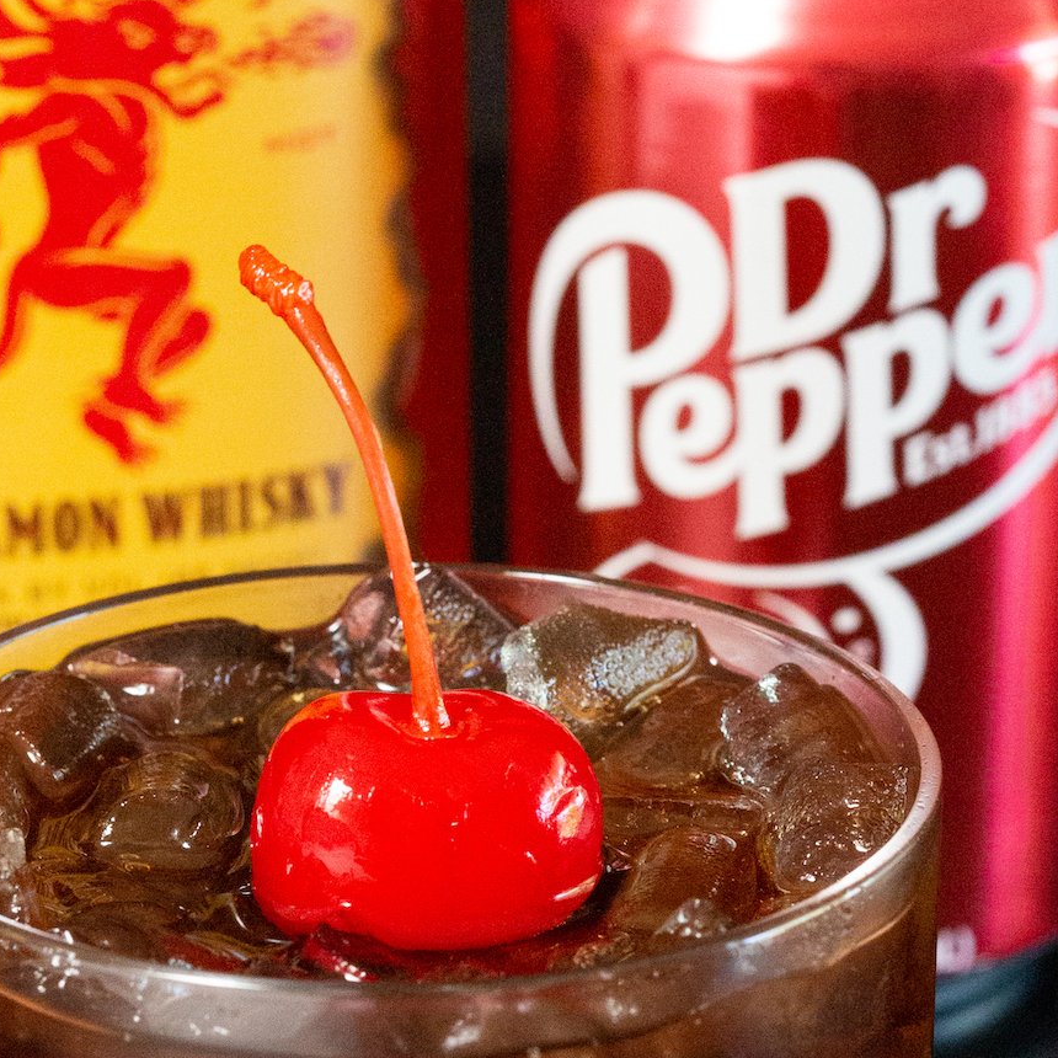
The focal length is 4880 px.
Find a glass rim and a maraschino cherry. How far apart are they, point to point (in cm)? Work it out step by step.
Glass rim: pixel (401, 982), depth ≈ 35.2 cm
Maraschino cherry: pixel (413, 767), depth ≈ 37.4 cm
Gap across the image ≈ 1.6 cm
Depth gap = 37.4 - 35.2 = 2.2 cm
Total distance = √(gap across the image² + depth gap²) = √(1.6² + 2.2²) = 2.7 cm
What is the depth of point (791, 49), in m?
0.494
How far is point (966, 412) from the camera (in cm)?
50.9
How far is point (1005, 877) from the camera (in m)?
0.532
